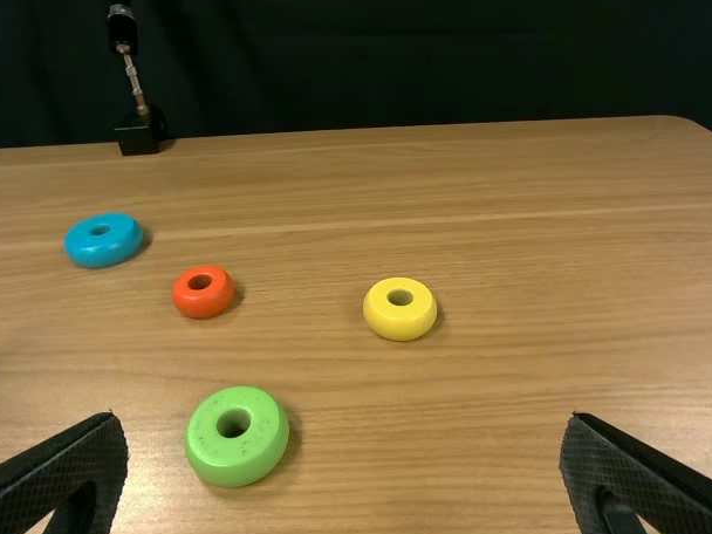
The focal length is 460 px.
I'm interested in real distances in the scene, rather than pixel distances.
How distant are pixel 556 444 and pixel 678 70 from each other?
64.9 cm

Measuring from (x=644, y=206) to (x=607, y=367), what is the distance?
8.72 inches

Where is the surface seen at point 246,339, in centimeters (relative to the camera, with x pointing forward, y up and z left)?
(30.5, -4.9, 7.4)

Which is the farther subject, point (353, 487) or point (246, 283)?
point (246, 283)

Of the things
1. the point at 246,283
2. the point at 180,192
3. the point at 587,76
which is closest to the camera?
the point at 246,283

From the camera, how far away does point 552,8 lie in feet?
1.991

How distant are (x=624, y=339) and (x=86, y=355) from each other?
14.03 inches

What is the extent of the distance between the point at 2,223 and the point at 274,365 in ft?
1.140

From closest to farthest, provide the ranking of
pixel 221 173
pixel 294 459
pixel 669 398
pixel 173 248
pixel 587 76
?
1. pixel 294 459
2. pixel 669 398
3. pixel 173 248
4. pixel 221 173
5. pixel 587 76

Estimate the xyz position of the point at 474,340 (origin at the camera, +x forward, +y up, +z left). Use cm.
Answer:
(30.1, -4.8, -7.8)

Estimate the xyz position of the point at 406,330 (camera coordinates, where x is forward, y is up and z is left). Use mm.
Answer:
(293, -41, -32)

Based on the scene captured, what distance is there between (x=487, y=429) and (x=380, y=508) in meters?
0.074

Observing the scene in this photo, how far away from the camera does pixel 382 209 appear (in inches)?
17.18

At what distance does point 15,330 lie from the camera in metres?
0.315

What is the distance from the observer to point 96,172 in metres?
0.517

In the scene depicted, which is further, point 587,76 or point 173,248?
point 587,76

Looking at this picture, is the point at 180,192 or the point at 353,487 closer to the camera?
the point at 353,487

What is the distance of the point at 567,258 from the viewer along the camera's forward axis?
36.9 cm

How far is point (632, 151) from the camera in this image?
0.523m

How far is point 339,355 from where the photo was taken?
29.3 cm

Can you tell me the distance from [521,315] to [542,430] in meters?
0.090

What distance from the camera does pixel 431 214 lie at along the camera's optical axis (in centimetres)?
42.5

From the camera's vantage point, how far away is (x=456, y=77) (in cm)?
65.8
